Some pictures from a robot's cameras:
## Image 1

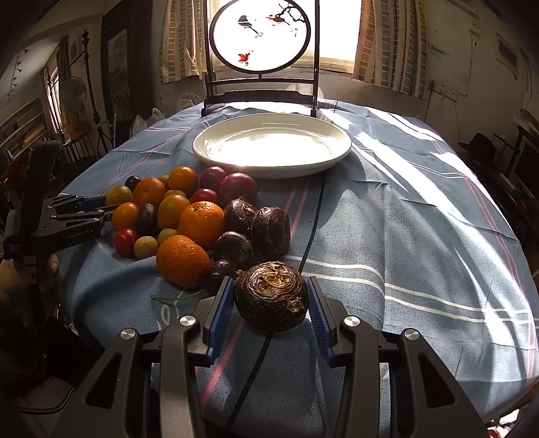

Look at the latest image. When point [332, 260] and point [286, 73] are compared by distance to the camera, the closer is point [332, 260].
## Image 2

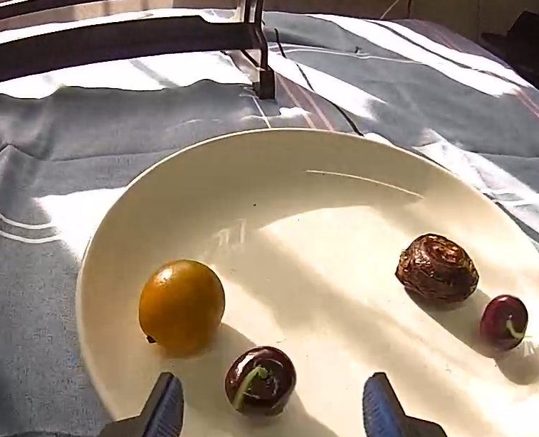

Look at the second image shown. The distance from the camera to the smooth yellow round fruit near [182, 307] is 7 inches.
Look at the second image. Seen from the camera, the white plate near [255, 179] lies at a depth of 11 inches.
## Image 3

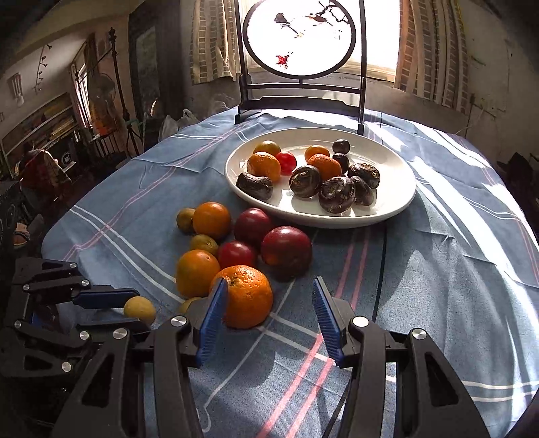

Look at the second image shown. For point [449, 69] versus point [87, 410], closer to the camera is point [87, 410].
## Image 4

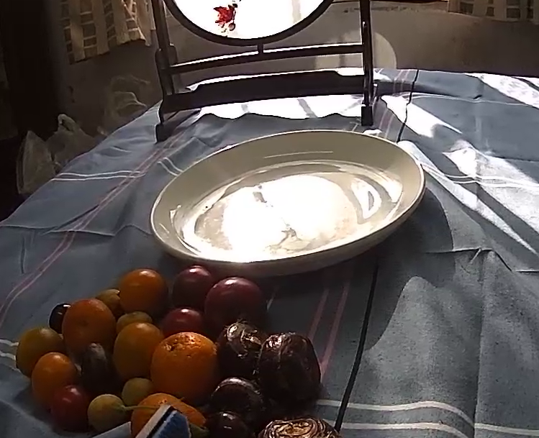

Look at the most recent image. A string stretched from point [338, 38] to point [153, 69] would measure 27 inches.
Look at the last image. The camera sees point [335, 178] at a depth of 18 inches.
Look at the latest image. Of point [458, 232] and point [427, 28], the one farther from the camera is point [427, 28].
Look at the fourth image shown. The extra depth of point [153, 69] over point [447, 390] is 53 inches.
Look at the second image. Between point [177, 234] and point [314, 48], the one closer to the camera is point [177, 234].
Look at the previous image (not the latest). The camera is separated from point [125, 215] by 10 inches.
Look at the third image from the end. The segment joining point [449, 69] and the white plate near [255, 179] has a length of 18 inches.
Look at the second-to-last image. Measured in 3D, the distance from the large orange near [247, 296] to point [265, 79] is 56 inches.
